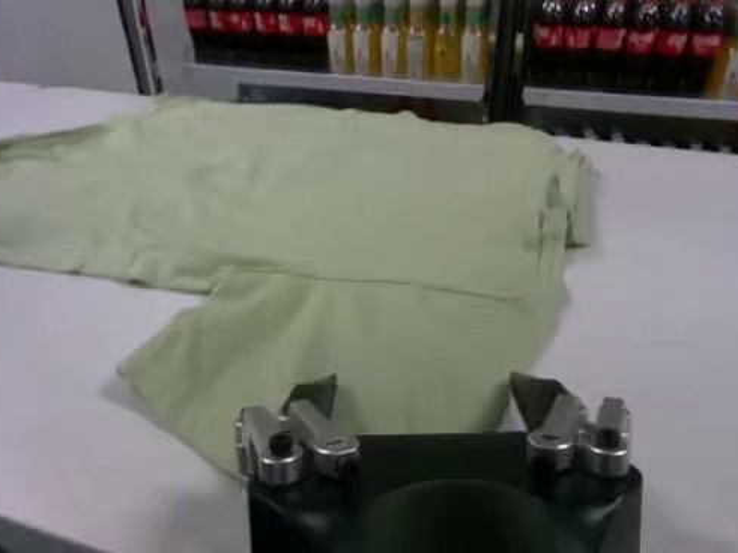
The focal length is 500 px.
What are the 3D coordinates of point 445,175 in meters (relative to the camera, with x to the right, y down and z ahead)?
(0.077, -0.100, 0.489)

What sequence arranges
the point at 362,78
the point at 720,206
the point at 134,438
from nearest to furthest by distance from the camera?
the point at 134,438, the point at 720,206, the point at 362,78

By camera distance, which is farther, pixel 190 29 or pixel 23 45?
pixel 23 45

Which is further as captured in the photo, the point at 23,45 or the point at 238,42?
the point at 23,45

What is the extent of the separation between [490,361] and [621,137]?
1331 mm

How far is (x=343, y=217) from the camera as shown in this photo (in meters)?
0.413

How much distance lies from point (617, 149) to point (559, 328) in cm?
36.6

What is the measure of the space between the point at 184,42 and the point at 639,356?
61.70 inches

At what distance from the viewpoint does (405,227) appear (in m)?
0.395

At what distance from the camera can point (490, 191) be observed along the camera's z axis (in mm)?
446

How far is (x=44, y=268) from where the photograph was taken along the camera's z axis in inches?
13.96

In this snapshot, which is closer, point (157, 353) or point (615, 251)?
point (157, 353)

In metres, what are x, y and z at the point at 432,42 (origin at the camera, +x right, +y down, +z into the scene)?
(0.164, -0.598, 1.270)

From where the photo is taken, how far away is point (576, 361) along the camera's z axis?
0.260 metres

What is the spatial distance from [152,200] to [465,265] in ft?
0.910

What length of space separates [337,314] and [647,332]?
18.4cm

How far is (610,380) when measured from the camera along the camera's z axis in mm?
247

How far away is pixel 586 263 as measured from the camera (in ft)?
1.138

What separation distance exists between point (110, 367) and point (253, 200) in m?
0.207

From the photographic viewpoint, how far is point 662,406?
23.1 centimetres

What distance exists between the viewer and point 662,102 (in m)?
1.119

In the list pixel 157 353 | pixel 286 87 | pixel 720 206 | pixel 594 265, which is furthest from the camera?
pixel 286 87

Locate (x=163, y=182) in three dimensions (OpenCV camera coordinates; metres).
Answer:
(-0.188, -0.086, 0.480)
